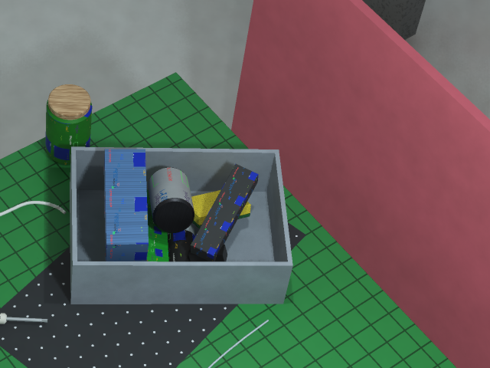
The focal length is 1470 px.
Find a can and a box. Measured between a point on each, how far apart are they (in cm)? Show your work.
Can: pixel (171, 200), depth ≈ 255.5 cm
Box: pixel (125, 205), depth ≈ 254.5 cm
Gap in the image plane ≈ 7.8 cm
Depth gap = 255.5 - 254.5 = 1.0 cm
Distance = √(gap in the image plane² + depth gap²) = √(7.8² + 1.0²) = 7.9 cm
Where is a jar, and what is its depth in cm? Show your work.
Position in the image: (67, 122)
Edge pixels: (67, 164), (69, 84)
Size in pixels = √((69 - 67)² + (164 - 84)²) = 80 px
True size ≈ 15.7 cm
Depth = focal length × true size / size in pixels = 1470 × 15.7 / 80 = 288.5 cm
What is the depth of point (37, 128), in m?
4.037
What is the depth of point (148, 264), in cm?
251.3
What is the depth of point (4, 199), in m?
2.711
